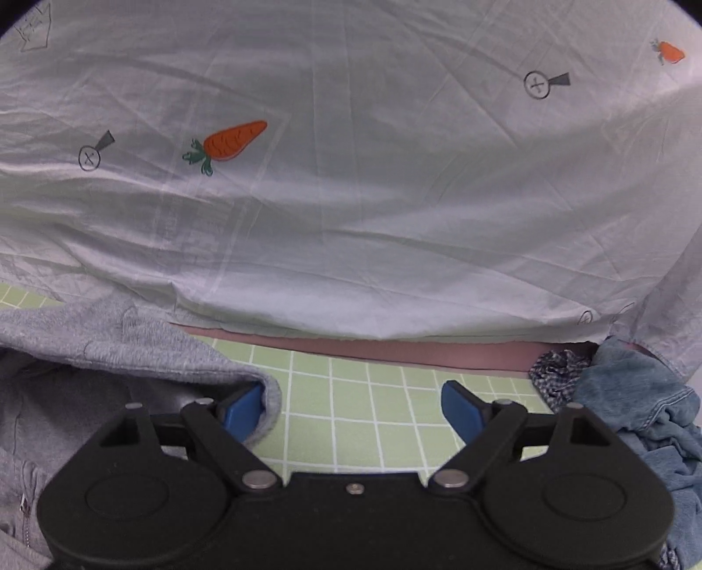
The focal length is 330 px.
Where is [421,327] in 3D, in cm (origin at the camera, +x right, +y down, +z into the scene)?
(6.3, 2.4, 32.1)

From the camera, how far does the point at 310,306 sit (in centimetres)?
30.5

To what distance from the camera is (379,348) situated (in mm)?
339

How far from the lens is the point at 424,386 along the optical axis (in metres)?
0.327

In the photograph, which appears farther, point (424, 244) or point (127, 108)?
point (424, 244)

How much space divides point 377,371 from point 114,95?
363 millimetres

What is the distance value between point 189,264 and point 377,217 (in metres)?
0.180

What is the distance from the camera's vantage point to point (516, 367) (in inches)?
15.31

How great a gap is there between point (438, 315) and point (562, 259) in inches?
6.55

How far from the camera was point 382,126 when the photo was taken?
233mm

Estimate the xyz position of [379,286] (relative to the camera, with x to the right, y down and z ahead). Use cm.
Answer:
(2.1, -1.7, 31.8)

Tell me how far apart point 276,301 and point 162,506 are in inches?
10.29

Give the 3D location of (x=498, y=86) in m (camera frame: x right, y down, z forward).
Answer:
(0.117, -0.182, 0.210)

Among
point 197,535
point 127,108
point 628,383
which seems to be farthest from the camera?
point 628,383

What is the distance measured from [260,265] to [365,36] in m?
0.217

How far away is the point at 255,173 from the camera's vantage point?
246 mm

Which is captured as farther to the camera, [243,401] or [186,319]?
[186,319]

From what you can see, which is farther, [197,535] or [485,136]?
[485,136]

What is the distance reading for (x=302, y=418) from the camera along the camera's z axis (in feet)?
0.835

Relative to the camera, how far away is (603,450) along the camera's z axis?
0.054 meters

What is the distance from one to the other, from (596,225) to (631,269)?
0.109 metres

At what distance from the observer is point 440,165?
0.258 m

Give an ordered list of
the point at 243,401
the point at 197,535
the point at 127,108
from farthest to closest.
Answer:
the point at 127,108 → the point at 243,401 → the point at 197,535
